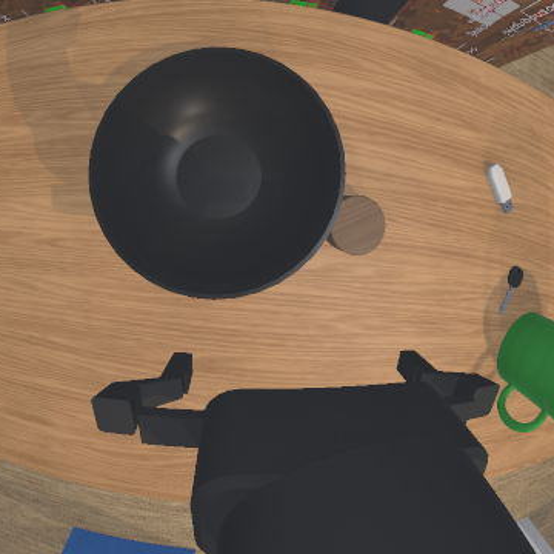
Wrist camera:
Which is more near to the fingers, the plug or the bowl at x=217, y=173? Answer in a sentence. It would be the bowl.
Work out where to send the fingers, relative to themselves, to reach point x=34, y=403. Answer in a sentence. Go 24.1 centimeters left, 12.6 centimeters down and 11.0 centimeters forward.
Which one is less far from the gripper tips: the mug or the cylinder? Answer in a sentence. The cylinder is closer.
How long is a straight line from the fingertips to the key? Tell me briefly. Close to 27.7 centimeters.
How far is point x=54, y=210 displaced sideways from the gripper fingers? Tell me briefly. From here, 18.3 centimeters left.
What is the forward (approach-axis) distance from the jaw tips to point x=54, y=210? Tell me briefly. 12.0 centimeters forward.
